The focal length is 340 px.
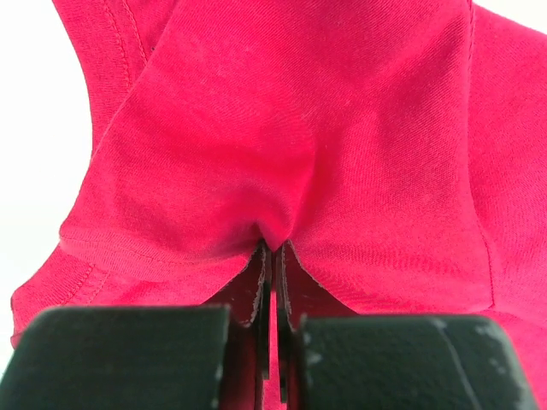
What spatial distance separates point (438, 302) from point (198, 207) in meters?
0.120

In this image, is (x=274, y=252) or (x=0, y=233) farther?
(x=0, y=233)

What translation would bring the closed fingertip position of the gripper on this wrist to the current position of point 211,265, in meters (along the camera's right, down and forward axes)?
(-0.028, 0.008, 0.001)

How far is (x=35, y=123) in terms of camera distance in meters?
0.137

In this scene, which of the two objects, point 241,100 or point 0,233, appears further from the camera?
point 0,233

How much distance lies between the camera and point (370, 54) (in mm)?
123

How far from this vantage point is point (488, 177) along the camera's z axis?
142 mm

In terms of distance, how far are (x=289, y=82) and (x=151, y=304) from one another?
0.120 meters

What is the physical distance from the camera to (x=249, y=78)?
0.127 m

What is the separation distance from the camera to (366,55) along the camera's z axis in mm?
123

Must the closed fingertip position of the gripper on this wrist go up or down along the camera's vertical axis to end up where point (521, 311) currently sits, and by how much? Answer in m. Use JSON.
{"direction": "down", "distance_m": 0.034}

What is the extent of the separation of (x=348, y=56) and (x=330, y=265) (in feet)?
0.278

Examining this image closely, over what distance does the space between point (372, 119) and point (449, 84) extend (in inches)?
1.18

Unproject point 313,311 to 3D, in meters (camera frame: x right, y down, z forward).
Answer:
(0.008, 0.023, 0.074)

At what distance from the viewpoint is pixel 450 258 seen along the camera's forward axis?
0.145 m

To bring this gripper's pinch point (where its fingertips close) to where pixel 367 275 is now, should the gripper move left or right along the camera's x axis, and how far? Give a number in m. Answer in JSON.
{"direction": "right", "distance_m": 0.041}

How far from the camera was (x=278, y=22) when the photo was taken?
121mm

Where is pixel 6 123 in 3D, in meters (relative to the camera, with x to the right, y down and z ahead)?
(-0.112, -0.034, 0.136)

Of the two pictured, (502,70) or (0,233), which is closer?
(502,70)

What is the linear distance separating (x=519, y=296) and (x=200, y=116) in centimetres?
16.9

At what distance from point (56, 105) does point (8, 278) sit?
8.8 centimetres

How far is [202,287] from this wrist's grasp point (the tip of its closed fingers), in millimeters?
40

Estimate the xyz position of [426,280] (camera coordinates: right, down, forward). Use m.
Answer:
(0.066, 0.033, 0.149)

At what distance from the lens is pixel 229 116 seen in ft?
0.429

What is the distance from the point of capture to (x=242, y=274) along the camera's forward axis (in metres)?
0.102
